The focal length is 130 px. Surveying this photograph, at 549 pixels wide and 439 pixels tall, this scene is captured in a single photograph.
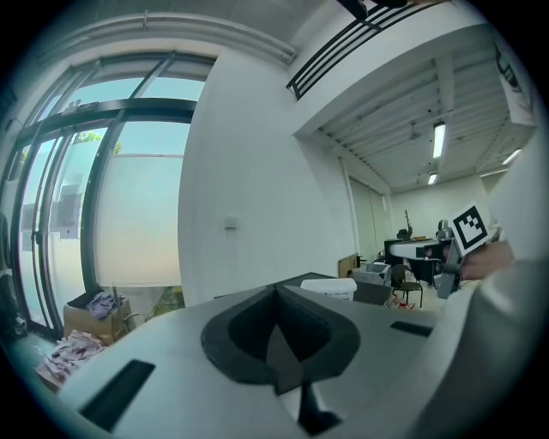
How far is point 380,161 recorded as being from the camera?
90.49 inches

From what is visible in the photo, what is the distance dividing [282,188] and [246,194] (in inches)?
15.10

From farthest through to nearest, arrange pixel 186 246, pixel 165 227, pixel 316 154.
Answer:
pixel 316 154, pixel 165 227, pixel 186 246

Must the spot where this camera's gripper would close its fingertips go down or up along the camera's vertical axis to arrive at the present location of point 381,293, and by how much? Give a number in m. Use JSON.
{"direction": "down", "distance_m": 0.208}

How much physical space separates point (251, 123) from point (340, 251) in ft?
6.23

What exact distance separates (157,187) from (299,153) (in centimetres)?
158.1

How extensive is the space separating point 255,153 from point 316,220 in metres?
0.96

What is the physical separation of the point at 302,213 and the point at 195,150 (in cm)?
113.9

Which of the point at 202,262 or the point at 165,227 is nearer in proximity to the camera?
the point at 202,262

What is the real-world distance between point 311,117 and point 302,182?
2.579ft

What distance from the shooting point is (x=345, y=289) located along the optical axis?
31.0 centimetres

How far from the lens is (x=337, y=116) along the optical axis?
1.34 metres

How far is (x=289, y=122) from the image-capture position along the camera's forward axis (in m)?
1.46

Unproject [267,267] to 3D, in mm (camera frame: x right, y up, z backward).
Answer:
(-43, -370, -1051)

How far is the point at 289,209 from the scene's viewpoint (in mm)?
1247

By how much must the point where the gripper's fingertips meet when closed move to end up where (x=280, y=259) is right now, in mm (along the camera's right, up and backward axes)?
(68, -271, -1016)

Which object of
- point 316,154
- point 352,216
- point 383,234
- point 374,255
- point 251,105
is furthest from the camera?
point 383,234

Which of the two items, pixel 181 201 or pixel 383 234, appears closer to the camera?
pixel 181 201

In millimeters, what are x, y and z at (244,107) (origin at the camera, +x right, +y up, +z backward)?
(-313, 1281, -1133)

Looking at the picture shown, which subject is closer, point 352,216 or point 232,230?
point 232,230

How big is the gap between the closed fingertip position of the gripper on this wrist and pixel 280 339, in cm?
26.8

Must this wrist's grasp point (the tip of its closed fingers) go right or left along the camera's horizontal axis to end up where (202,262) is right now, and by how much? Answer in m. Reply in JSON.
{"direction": "left", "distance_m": 0.486}

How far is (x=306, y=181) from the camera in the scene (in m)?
1.44

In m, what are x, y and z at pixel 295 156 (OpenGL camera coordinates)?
(0.271, 0.783, -1.408)

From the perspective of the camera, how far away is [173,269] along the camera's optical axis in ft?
3.07

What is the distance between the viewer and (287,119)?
4.779 ft

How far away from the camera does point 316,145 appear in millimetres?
1693
